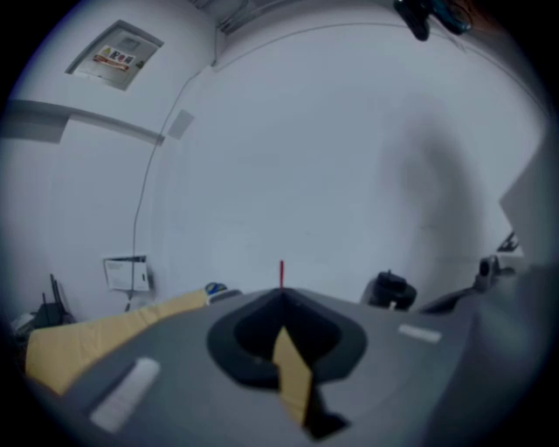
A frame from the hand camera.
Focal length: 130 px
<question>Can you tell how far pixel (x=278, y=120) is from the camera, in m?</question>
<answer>0.358</answer>
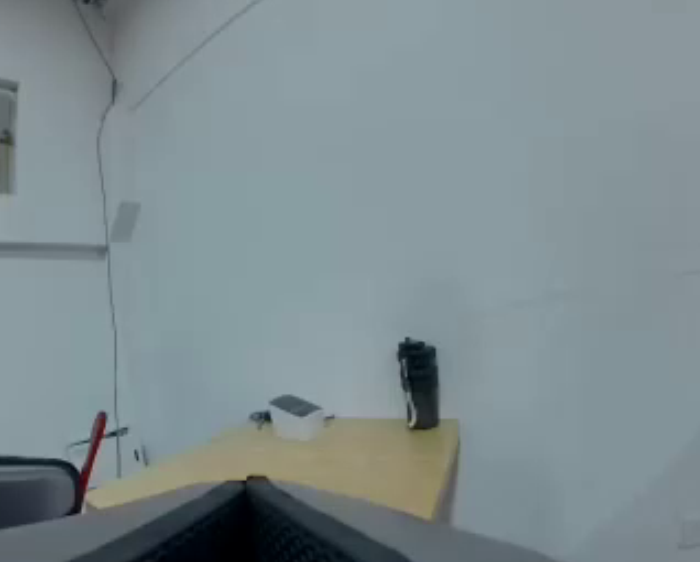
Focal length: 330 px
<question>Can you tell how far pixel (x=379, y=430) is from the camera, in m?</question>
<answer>0.758</answer>
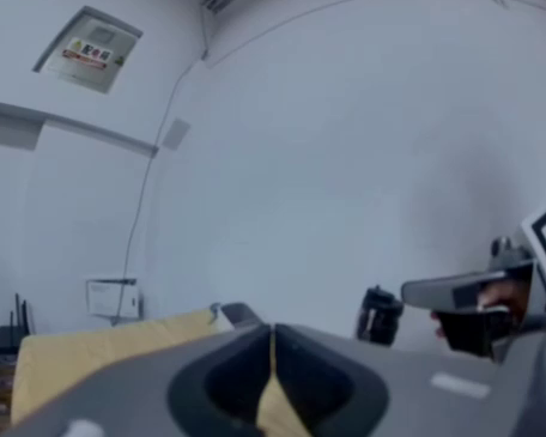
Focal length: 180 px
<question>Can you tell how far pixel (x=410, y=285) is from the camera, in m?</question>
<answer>0.157</answer>
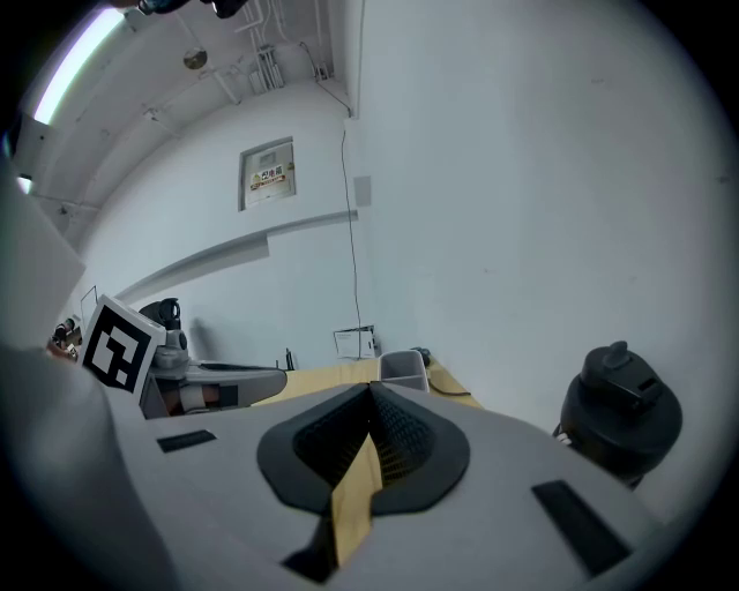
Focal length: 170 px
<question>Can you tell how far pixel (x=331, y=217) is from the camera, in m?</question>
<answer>1.103</answer>
